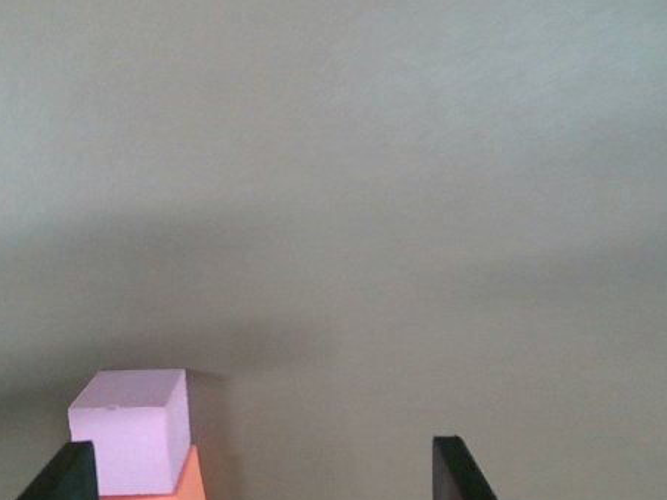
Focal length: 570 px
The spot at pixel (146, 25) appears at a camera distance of 14.1 in.
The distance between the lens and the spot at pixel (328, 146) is 14.8 in.
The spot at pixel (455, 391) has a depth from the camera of 16.2 in.
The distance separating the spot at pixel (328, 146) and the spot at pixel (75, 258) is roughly 7.4 in.
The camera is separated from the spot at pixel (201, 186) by 14.9 in.
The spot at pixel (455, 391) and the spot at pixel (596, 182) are 6.8 in apart.
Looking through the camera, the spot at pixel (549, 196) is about 15.3 in away.
